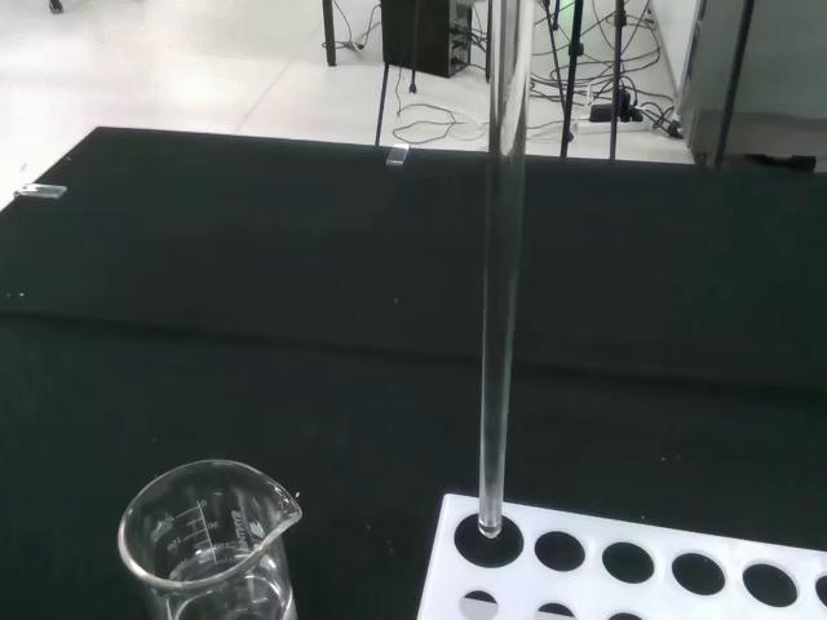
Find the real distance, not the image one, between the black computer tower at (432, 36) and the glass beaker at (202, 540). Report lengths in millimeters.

Approximately 2609 millimetres.

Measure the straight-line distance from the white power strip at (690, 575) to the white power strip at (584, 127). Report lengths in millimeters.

Approximately 2300 millimetres.

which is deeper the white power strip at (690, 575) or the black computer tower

The black computer tower.

